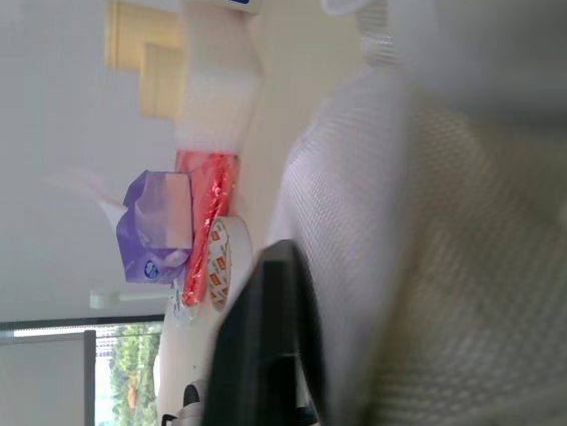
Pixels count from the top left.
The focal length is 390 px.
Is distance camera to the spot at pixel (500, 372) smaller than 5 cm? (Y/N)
N
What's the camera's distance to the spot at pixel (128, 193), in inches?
Around 16.2 in
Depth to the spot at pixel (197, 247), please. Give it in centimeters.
Around 39.0 cm
